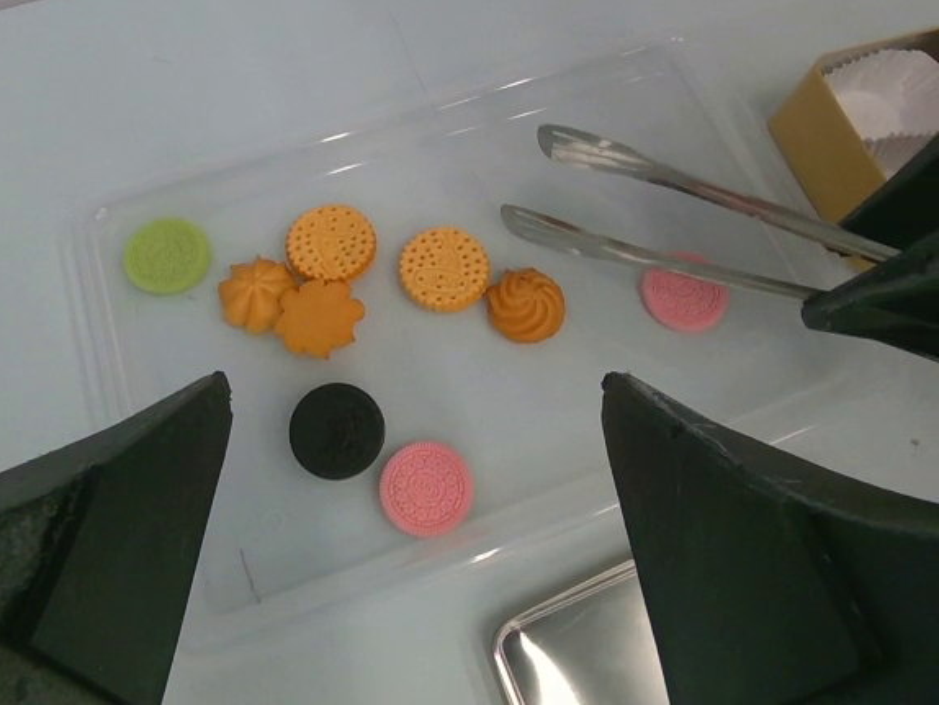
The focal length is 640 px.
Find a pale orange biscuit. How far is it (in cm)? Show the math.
Location: (445, 267)
Opposite edges: (399, 269), (489, 269)
Size in pixels = 489 - 399 = 90 px
Real size ≈ 4.8 cm
Distance = focal length · real size / size in pixels = 640 · 4.8 / 90 = 34.1 cm
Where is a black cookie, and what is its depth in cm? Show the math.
Location: (337, 427)
Opposite edges: (303, 465), (370, 397)
Size in pixels = √((370 - 303)² + (465 - 397)²) = 95 px
Real size ≈ 4.4 cm
Distance = focal length · real size / size in pixels = 640 · 4.4 / 95 = 29.6 cm
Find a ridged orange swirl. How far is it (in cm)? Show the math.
Location: (525, 300)
Opposite edges: (501, 281), (553, 333)
Size in pixels = √((553 - 501)² + (333 - 281)²) = 74 px
Real size ≈ 3.8 cm
Distance = focal length · real size / size in pixels = 640 · 3.8 / 74 = 32.9 cm
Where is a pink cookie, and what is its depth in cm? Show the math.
Location: (427, 483)
Opposite edges: (426, 442), (426, 535)
Size in pixels = 535 - 442 = 93 px
Real size ≈ 4.3 cm
Distance = focal length · real size / size in pixels = 640 · 4.3 / 93 = 29.6 cm
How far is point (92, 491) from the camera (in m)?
0.089
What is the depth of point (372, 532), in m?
0.302
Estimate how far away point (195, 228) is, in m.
0.352
